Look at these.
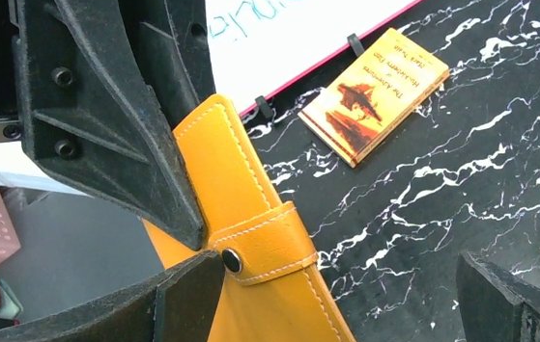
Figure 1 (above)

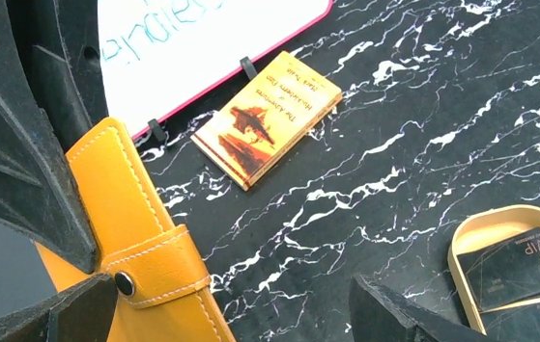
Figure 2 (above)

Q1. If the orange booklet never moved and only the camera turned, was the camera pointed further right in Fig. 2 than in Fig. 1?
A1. yes

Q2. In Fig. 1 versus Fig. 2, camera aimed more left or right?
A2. left

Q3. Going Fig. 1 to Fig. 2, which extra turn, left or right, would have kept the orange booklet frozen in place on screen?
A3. left

